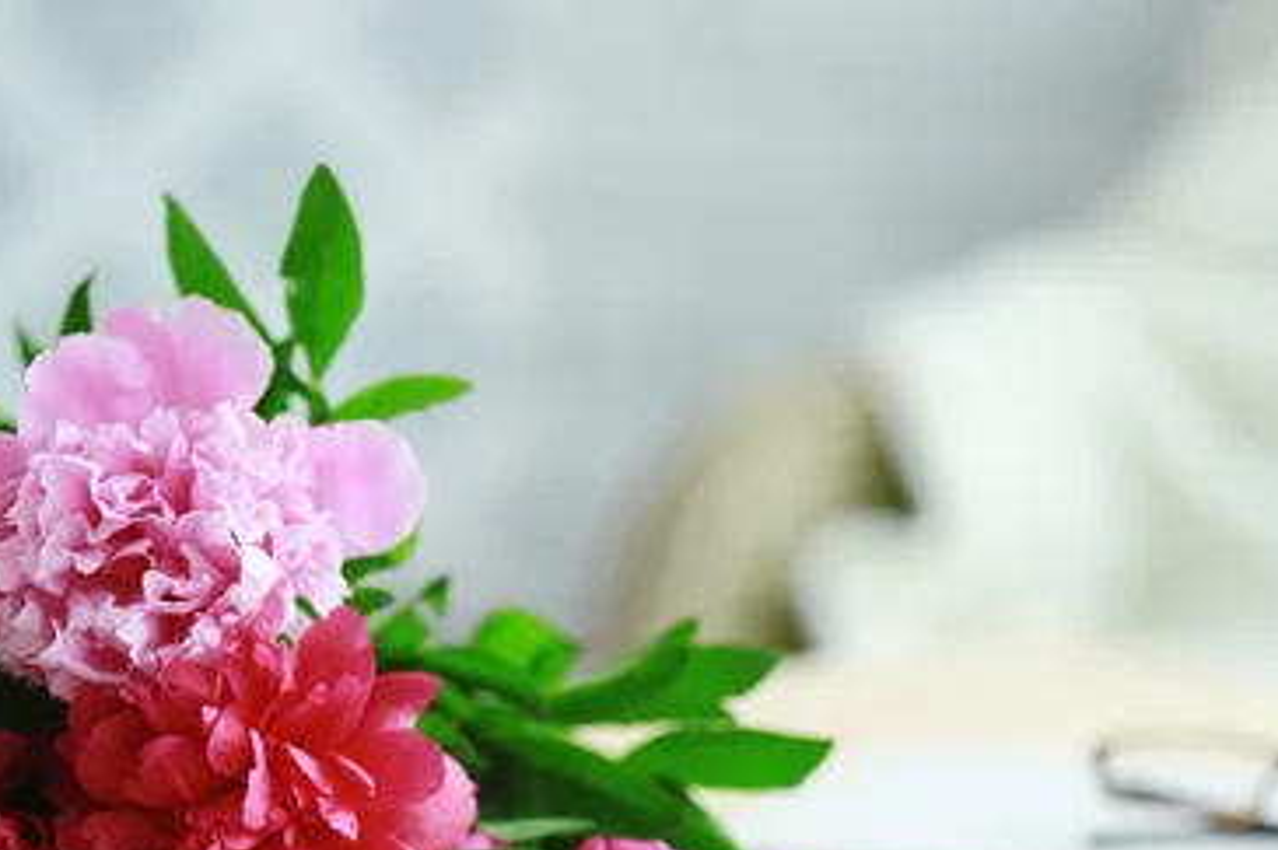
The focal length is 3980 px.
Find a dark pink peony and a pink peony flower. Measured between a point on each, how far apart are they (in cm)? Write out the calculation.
Dark pink peony: at (264, 806), depth ≈ 83.9 cm
Pink peony flower: at (145, 508), depth ≈ 85.3 cm
Offset in the image plane ≈ 6.9 cm
Depth offset = 85.3 - 83.9 = 1.4 cm
Distance = sqrt(offset in the image plane^2 + depth offset^2) = sqrt(6.9^2 + 1.4^2) = 7.0 cm
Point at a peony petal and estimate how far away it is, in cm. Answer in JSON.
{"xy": [145, 369], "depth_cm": 88.2}
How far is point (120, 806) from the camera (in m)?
0.87
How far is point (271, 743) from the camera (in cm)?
84.6
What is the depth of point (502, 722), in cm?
97.5
